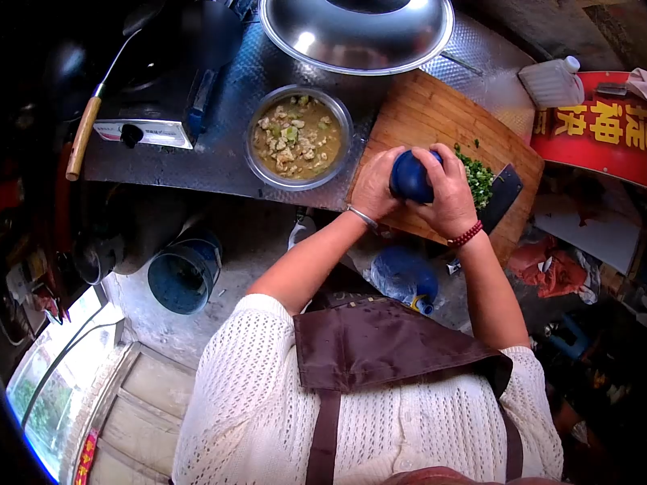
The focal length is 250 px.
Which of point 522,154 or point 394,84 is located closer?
point 394,84

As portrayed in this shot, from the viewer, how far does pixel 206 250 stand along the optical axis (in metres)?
1.02

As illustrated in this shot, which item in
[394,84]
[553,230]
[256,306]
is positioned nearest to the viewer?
[256,306]

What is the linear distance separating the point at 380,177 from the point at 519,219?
41.3 cm

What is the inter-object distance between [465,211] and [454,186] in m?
0.04

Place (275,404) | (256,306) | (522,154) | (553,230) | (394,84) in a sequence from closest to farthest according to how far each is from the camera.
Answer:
1. (275,404)
2. (256,306)
3. (394,84)
4. (522,154)
5. (553,230)

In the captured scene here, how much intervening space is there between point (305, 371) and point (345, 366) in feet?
0.12

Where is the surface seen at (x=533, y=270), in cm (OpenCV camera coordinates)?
(128.3, 17.6, 111.3)

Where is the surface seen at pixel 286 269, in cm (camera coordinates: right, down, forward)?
(-5.0, 3.5, 33.0)

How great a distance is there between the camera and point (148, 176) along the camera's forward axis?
424 mm

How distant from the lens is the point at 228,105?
39.9 centimetres

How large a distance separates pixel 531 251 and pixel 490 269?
4.211ft

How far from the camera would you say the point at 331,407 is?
15.7cm

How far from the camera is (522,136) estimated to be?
42.8 centimetres

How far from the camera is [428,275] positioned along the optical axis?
987 millimetres

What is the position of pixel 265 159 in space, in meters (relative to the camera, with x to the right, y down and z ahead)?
(-0.104, -0.145, 0.412)

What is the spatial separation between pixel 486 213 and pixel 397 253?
0.62 meters

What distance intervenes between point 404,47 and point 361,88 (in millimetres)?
121

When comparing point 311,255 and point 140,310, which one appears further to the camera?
point 140,310

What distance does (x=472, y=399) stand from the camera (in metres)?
0.17

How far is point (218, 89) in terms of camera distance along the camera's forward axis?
384 millimetres

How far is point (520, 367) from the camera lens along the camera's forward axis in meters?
0.21
